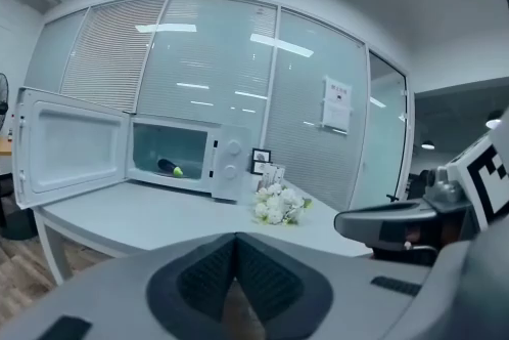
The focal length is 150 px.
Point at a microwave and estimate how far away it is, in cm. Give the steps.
Pixel: (222, 162)
Edge pixels: (181, 188), (192, 122)
Span in pixels = √((192 - 181)² + (188 - 122)²) = 67 px
Actual span ≈ 22.6 cm
Depth = focal length × actual span / span in pixels = 150 × 22.6 / 67 = 50.6 cm
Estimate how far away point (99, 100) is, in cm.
108.3
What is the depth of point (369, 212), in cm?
11.7
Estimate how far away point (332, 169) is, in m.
1.306
